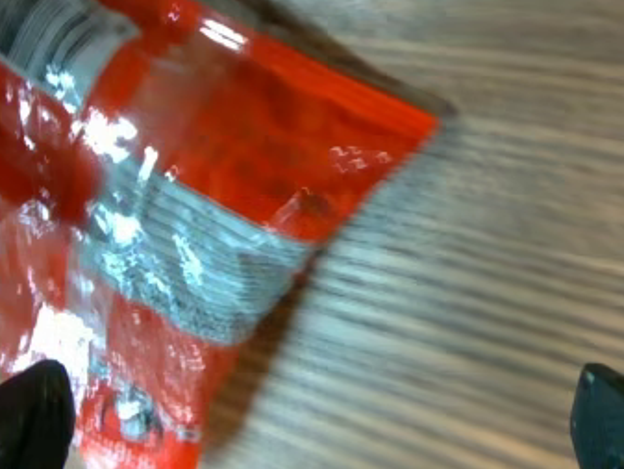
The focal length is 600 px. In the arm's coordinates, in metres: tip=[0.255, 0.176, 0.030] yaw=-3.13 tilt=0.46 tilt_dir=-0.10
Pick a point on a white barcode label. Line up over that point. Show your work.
White barcode label: at (17, 4)
Where the gripper would land: (411, 263)
Error right in the picture ≈ -0.078 m
Error up in the picture ≈ 0.054 m
Picture right, in the arm's axes = (cos(yaw), sin(yaw)) = (cos(-3.13), sin(-3.13)) = (-1.000, -0.012)
Picture up, in the arm's axes = (-sin(yaw), cos(yaw)) = (0.012, -1.000)
Move = error right × picture right + error up × picture up = -0.078 × (-1.000, -0.012) + 0.054 × (0.012, -1.000) = (0.079, -0.053) m
Goal = tip + move = (0.255, 0.176) + (0.079, -0.053) = (0.334, 0.123) m
Distance to move = √(0.079² + (-0.053)²) = 0.095 m
Lined up already (within 0.02 m)? 0.095 ≥ 0.02, so no
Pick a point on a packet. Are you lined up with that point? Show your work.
Packet: at (165, 154)
Where the gripper would land: (411, 263)
Error right in the picture ≈ -0.041 m
Error up in the picture ≈ 0.027 m
Picture right, in the arm's axes = (cos(yaw), sin(yaw)) = (cos(-3.13), sin(-3.13)) = (-1.000, -0.012)
Picture up, in the arm's axes = (-sin(yaw), cos(yaw)) = (0.012, -1.000)
Move = error right × picture right + error up × picture up = -0.041 × (-1.000, -0.012) + 0.027 × (0.012, -1.000) = (0.041, -0.027) m
Goal = tip + move = (0.255, 0.176) + (0.041, -0.027) = (0.296, 0.149) m
Distance to move = √(0.041² + (-0.027)²) = 0.049 m
Lined up (within 0.02 m)? 0.049 ≥ 0.02, so no
